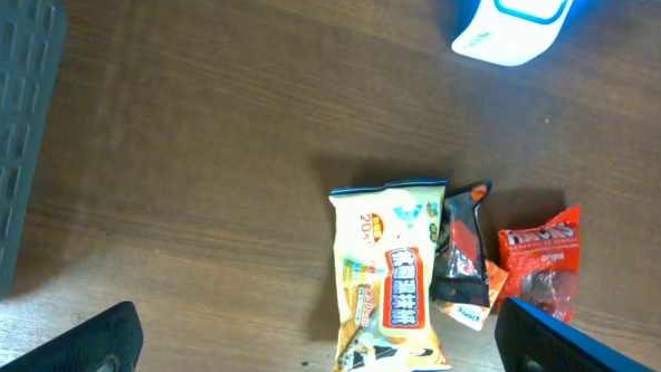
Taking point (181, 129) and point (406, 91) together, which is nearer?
point (181, 129)

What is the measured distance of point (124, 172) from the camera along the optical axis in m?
0.366

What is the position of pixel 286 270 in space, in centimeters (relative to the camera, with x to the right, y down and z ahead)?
(-4.9, 9.4, 39.8)

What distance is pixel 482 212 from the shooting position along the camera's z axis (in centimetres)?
43.1

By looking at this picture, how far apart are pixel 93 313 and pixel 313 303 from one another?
23.2 centimetres

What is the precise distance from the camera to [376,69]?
15.80 inches

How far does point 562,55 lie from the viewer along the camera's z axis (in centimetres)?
43.5

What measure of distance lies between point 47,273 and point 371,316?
335 millimetres

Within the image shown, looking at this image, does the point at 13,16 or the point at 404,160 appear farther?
the point at 404,160

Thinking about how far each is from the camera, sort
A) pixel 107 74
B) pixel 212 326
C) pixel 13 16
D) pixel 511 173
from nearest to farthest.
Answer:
1. pixel 13 16
2. pixel 107 74
3. pixel 212 326
4. pixel 511 173

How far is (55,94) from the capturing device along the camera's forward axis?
0.351m

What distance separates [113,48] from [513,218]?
1.570ft

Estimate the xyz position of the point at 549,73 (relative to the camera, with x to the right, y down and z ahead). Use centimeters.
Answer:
(26.0, -13.4, 43.4)

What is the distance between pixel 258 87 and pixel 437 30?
0.209 metres

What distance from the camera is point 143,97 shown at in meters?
0.365

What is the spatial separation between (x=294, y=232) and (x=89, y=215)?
211 millimetres

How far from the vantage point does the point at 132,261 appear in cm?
37.2

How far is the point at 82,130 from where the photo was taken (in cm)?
35.7

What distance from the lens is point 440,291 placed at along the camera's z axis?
39.5cm

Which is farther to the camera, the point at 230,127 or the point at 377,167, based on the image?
the point at 377,167

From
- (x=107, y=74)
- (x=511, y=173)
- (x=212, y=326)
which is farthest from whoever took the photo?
(x=511, y=173)

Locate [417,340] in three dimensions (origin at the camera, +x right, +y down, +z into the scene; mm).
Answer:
(86, 154, 361)

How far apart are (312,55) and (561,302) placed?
1.291 ft
